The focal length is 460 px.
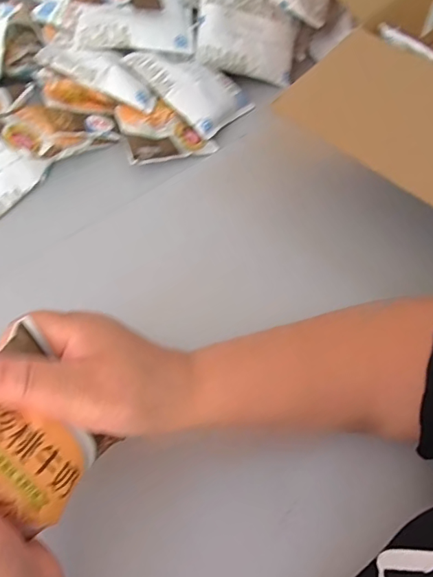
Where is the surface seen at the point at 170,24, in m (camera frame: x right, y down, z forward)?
(-0.052, -0.300, 0.534)

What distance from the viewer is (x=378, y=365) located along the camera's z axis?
0.931 ft

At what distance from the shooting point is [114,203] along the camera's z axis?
19.71 inches

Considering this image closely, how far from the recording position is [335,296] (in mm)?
419

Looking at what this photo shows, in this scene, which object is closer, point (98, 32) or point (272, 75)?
point (98, 32)

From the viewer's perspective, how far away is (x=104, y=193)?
19.60 inches

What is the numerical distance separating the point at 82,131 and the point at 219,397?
1.121ft

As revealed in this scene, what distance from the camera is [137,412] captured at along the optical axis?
0.252 m

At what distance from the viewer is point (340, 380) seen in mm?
286

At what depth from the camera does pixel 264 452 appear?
329 mm

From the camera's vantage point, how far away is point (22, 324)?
10.32 inches

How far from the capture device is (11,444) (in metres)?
0.226

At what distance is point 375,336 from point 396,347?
14 millimetres

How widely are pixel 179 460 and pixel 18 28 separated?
1.772 feet

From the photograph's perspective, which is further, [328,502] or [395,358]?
[328,502]

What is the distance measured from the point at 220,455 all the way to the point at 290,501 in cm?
5.7

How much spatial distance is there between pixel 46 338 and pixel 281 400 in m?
0.146

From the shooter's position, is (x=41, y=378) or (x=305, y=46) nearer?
(x=41, y=378)

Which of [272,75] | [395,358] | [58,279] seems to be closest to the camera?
[395,358]

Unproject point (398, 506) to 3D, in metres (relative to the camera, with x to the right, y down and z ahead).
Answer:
(0.122, 0.147, 0.305)

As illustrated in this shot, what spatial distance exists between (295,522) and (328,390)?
101 mm

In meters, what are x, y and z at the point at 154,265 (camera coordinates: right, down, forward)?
(-0.063, -0.023, 0.471)

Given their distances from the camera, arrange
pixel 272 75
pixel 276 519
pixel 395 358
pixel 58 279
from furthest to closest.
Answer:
1. pixel 272 75
2. pixel 58 279
3. pixel 276 519
4. pixel 395 358
